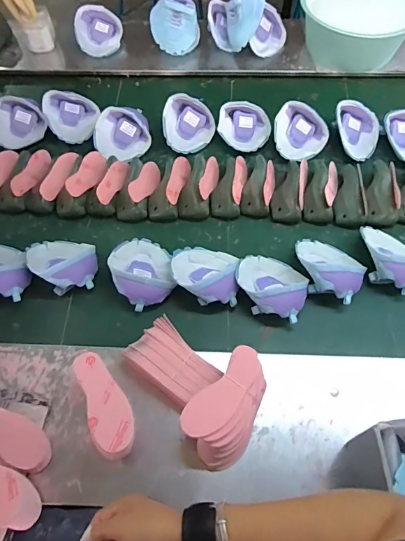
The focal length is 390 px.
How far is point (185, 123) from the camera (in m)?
0.92
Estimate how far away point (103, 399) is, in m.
0.56
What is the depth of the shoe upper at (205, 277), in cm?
76.2
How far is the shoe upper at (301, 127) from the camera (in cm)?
93.8
